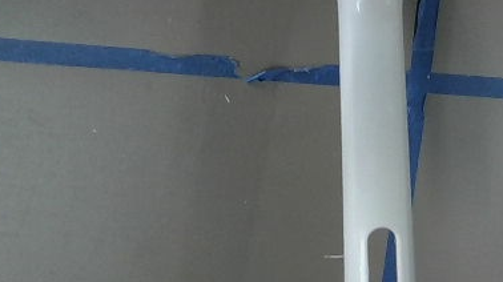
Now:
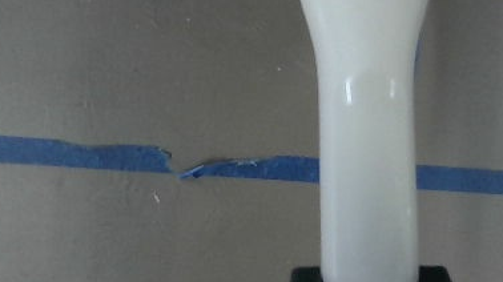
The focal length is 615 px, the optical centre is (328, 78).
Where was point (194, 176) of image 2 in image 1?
[259, 80]
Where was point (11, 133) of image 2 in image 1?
[109, 44]
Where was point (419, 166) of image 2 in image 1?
[443, 74]
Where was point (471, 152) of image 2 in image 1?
[487, 62]
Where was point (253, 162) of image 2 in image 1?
[306, 70]
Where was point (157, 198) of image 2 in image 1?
[227, 99]
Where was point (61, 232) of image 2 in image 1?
[149, 127]
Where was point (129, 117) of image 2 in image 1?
[206, 31]
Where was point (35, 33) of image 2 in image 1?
out of view
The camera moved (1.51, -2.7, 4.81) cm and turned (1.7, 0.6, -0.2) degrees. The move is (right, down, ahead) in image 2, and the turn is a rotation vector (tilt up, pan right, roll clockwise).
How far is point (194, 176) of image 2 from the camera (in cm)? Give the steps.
Same point in image 1: (259, 80)
Lens distortion: small
With the camera's turn undone = (259, 80) rotated by (-1.7, -0.6, 0.2) degrees = (252, 98)
Parallax in y = 98 − 176 = -78 px
Pixels from centre = 98 − 78 = 20 px
Depth = (focal length × move down − pixels from centre × move ahead) / parallax = (615 × (-2.7) − 20 × 4.81) / (-78) = (-1660.5 − 96.2) / (-78) = -1756.7 / (-78) = 22.5 cm
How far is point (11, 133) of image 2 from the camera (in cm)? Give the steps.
Same point in image 1: (109, 44)
Lens distortion: small
With the camera's turn undone = (109, 44) rotated by (-1.7, -0.6, 0.2) degrees = (102, 61)
Parallax in x = 102 − 11 = 91 px
Pixels from centre = 102 − 328 = -226 px
Depth = (focal length × move right − pixels from centre × move ahead) / parallax = (615 × 1.51 − (-226) × 4.81) / 91 = (928.65 − (-1087.06)) / 91 = 2015.71 / 91 = 22.2 cm
